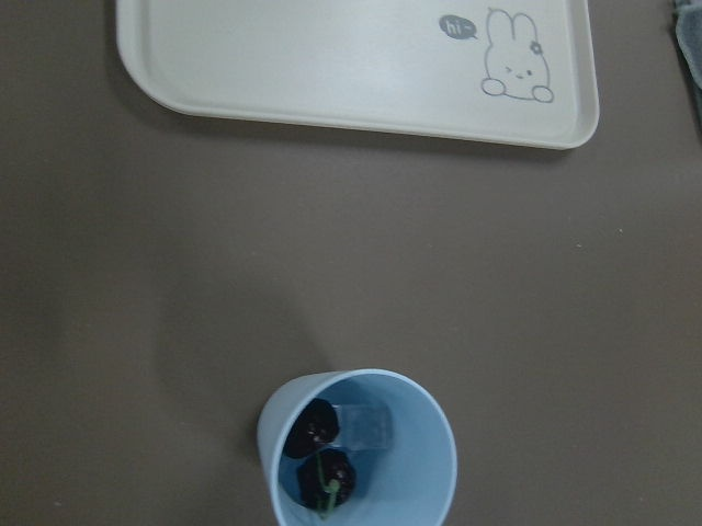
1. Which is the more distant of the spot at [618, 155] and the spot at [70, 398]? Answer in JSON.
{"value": "spot at [618, 155]"}
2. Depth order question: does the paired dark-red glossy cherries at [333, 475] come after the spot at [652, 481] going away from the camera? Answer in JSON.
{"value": false}
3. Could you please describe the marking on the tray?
The tray has a grey line drawing of a winking bunny with a speech bubble that says "hi".
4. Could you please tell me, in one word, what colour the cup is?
Blue
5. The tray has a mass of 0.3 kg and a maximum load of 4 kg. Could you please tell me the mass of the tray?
The tray has a mass of 0.3 kg.
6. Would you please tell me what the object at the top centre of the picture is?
It is a white tray with rounded corners.
